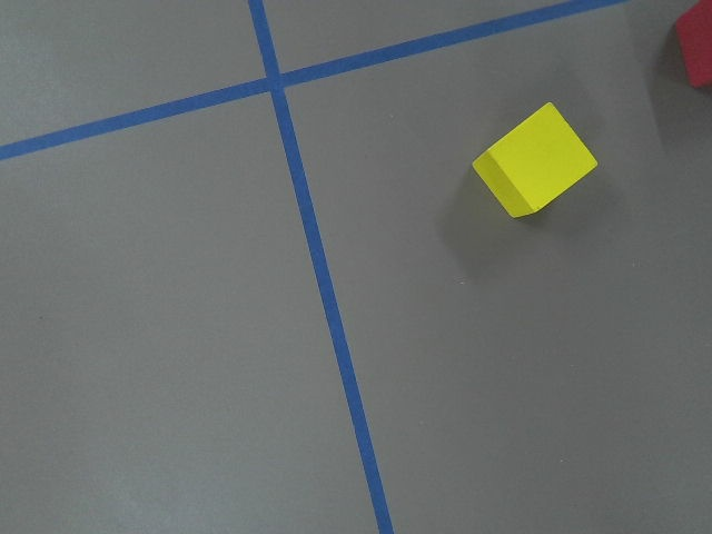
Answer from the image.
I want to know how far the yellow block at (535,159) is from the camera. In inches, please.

Around 13 in

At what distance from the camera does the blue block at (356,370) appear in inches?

Not in frame

